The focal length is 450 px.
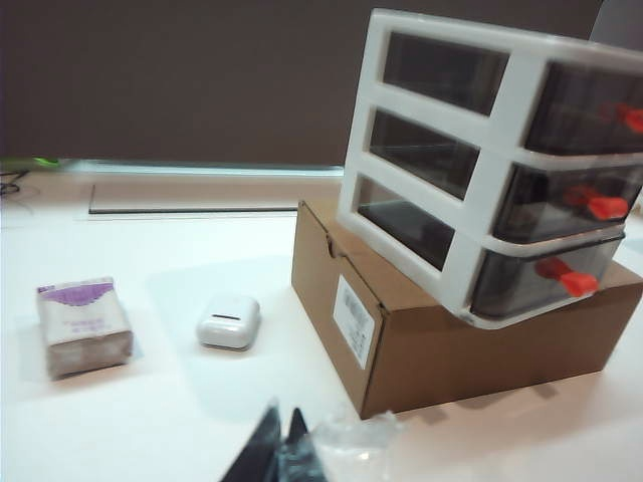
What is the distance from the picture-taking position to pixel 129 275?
0.43 metres

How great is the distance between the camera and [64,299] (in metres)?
0.33

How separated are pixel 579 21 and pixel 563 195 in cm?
67.1

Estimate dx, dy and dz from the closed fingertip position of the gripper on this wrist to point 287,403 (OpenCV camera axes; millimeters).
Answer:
(-20, 74, 222)

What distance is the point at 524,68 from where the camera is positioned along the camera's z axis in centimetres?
22.4

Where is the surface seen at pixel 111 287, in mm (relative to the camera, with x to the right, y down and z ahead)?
(-168, 35, 351)

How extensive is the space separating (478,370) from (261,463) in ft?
0.92

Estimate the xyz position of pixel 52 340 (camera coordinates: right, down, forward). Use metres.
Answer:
(-0.179, 0.064, 0.297)

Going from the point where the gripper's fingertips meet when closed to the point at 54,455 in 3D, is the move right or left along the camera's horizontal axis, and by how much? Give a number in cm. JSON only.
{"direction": "left", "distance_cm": 14.8}

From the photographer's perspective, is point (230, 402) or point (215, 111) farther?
point (215, 111)

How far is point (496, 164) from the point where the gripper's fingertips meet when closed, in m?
0.20

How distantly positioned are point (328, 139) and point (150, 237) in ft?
1.06

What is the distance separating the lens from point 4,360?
0.32m

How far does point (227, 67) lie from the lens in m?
0.60

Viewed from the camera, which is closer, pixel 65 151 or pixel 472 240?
pixel 472 240

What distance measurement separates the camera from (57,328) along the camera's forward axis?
1.003 feet

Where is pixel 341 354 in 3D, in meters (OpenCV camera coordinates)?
(0.008, 0.084, 0.339)

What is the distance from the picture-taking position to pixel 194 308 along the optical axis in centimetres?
39.7

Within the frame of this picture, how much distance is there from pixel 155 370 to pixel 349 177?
0.20 meters

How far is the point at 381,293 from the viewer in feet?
0.94

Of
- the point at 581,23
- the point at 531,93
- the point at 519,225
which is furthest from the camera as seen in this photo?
the point at 581,23

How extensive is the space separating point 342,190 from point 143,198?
0.33 metres

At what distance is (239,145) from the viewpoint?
663 millimetres

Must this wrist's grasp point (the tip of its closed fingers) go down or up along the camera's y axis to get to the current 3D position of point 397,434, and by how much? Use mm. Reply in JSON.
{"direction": "down", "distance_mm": 90}

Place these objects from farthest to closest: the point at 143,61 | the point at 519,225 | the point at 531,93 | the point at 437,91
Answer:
the point at 143,61 → the point at 437,91 → the point at 519,225 → the point at 531,93

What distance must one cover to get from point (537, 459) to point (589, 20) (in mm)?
751
